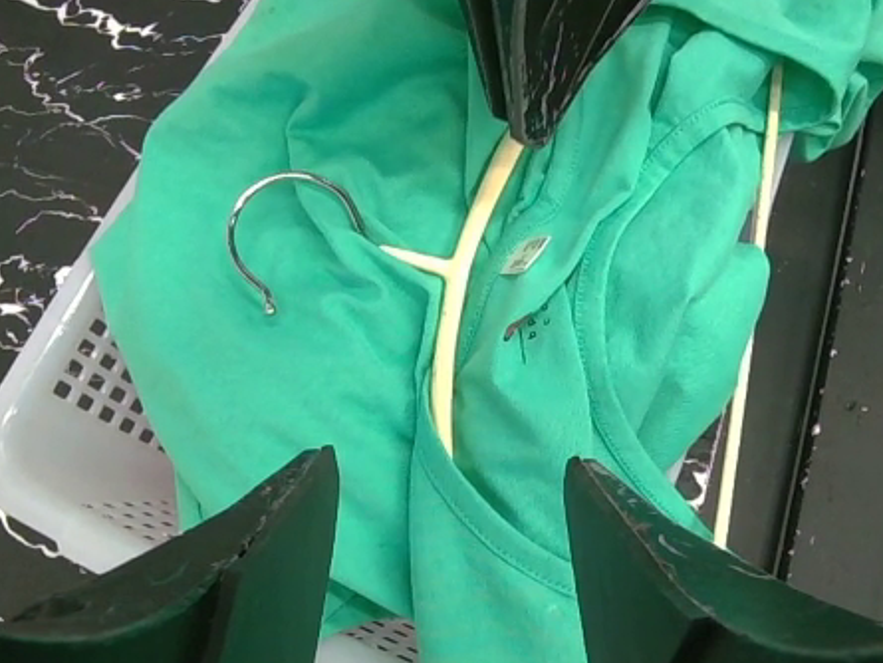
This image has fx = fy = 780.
Check whether the green cloth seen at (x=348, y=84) sits less than 3 in away from the jaw tips. Answer: No.
